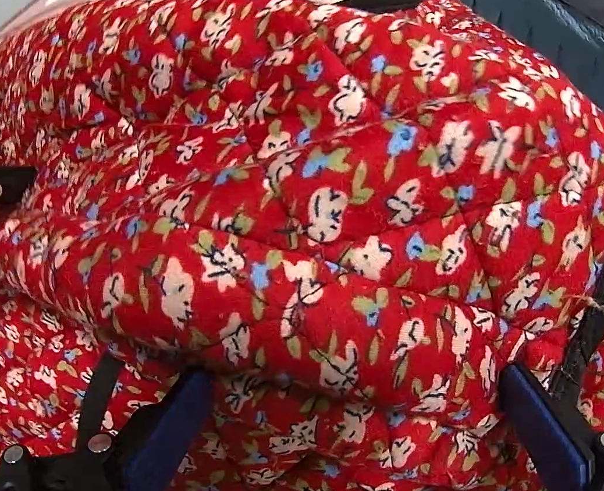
Based on this photo, what's the distance between point (440, 187) and the jacket near (327, 190) (millimetres)? A rough figure will do. Number only.
30

depth of point (223, 3)
In millimetres, please. A rough figure will do. Number only.
103

Which has the larger depth value, point (69, 329) or point (440, 187)?
point (69, 329)

Please tell me the depth of the jacket near (327, 190) as seen from the camera. In millimetres, please. A rough figure will do. Number only.
86

Can you tell how far point (193, 416) is from the camera (millimetres)? A rough figure will do. Number only.
90

